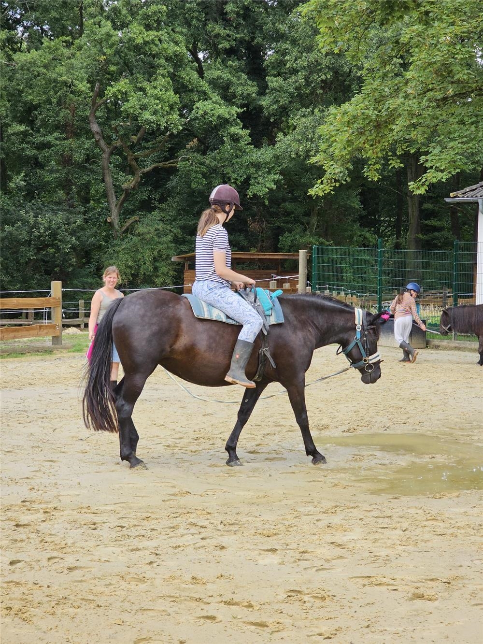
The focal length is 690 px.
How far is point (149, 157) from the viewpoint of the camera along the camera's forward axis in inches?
1328

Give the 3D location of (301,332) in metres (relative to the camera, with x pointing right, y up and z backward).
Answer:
(0.57, -0.10, -6.52)

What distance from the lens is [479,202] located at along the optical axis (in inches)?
716

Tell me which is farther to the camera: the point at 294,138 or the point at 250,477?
the point at 294,138

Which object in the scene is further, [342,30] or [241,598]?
[342,30]

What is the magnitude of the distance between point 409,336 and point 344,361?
9.18ft

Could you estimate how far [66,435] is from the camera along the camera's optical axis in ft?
24.1

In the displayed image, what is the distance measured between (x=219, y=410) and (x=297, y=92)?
24508mm

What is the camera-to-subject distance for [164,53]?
28.8 meters

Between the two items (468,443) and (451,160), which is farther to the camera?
(451,160)

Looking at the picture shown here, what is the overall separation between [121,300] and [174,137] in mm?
27881

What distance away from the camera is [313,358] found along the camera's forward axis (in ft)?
47.2

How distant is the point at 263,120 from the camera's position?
110 ft

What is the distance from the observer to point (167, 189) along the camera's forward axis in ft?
112

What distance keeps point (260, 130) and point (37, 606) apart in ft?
106

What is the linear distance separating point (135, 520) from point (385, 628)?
81.0 inches

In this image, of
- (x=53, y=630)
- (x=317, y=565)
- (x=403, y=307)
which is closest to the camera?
(x=53, y=630)

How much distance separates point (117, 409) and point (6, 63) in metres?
27.0

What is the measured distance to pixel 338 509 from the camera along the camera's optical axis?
16.4 ft

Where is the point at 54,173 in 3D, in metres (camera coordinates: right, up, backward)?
(-8.39, 6.66, -30.88)

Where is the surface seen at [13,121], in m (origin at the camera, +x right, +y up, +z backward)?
(-10.13, 8.88, -30.50)

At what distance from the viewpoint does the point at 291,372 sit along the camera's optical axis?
642cm

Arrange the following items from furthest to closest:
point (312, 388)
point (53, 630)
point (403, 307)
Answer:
1. point (403, 307)
2. point (312, 388)
3. point (53, 630)
